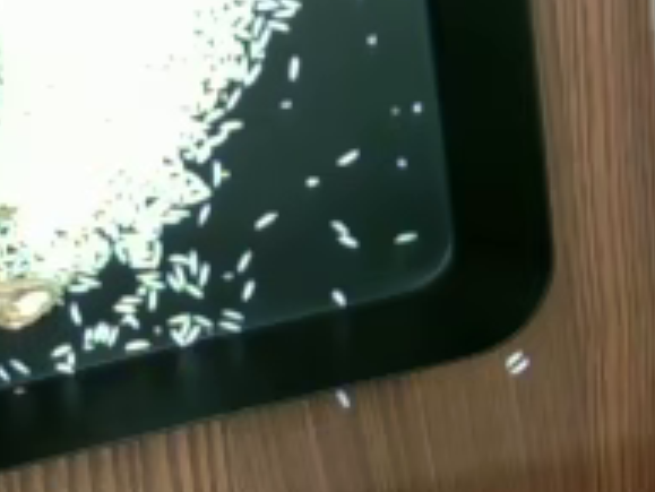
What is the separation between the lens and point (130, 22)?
0.31 m

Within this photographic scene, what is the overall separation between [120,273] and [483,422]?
0.13 metres

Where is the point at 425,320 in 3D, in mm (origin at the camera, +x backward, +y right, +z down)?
(-351, 28, 23)

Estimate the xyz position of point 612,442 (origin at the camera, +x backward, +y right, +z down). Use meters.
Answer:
(-0.393, 0.093, 0.067)

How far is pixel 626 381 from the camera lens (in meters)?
0.39

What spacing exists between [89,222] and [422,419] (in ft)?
0.42

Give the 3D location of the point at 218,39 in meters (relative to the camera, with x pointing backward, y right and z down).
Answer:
(-0.324, -0.032, -0.059)

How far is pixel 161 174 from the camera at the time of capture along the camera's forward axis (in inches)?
12.73

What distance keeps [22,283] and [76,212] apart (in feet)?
0.09

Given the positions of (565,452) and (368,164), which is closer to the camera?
(368,164)

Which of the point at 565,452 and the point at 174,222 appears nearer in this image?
the point at 174,222

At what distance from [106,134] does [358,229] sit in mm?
83

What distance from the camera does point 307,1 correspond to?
1.086ft

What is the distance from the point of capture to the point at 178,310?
331 mm

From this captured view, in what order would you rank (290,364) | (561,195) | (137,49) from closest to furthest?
(137,49) → (290,364) → (561,195)

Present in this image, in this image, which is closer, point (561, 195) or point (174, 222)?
point (174, 222)

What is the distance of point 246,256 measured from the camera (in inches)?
13.24

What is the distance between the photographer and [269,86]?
1.085ft

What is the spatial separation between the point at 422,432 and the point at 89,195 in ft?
0.44

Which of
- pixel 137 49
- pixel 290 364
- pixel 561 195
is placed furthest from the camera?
pixel 561 195

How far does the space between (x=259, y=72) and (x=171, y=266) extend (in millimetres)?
62

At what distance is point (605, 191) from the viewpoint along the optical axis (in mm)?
376

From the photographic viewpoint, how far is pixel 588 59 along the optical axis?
1.201ft
